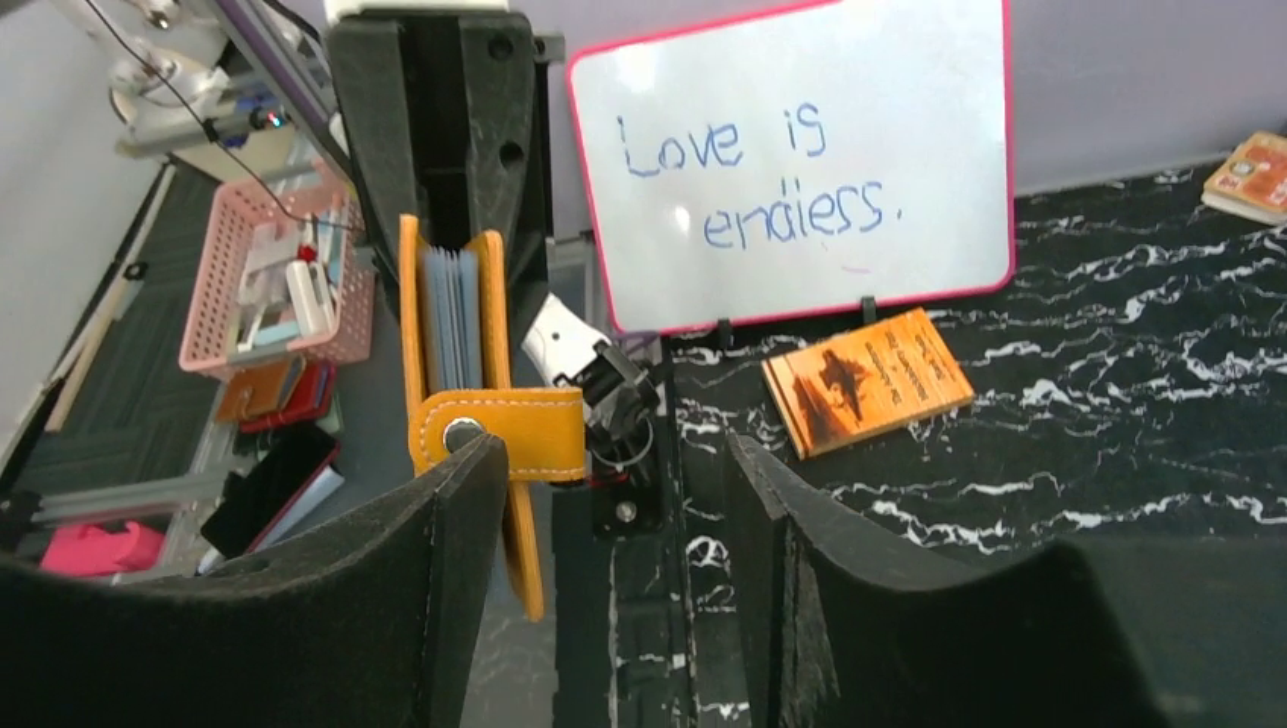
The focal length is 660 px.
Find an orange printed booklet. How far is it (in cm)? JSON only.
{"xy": [877, 378], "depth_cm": 64.6}
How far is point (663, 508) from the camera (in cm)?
63.9
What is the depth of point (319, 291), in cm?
83.4
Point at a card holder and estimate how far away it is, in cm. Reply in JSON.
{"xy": [533, 416], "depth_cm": 15.2}
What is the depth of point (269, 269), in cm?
88.3
